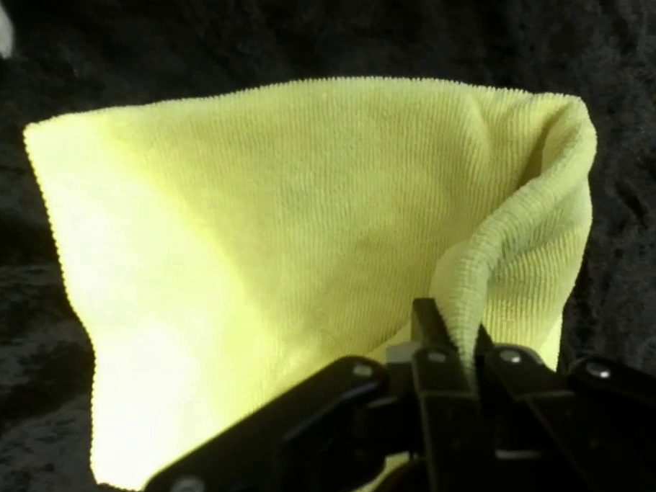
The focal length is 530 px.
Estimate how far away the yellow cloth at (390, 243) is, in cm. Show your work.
Actual span ≈ 18.9 cm
Edges: (74, 307), (589, 203)
Span in the image = √((589 - 74)² + (307 - 203)²) = 525 px
Depth = focal length · actual span / span in the image = 530 · 18.9 / 525 = 19.1 cm
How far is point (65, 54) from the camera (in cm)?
18.7
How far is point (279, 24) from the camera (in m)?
0.19
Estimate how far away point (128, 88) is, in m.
0.19
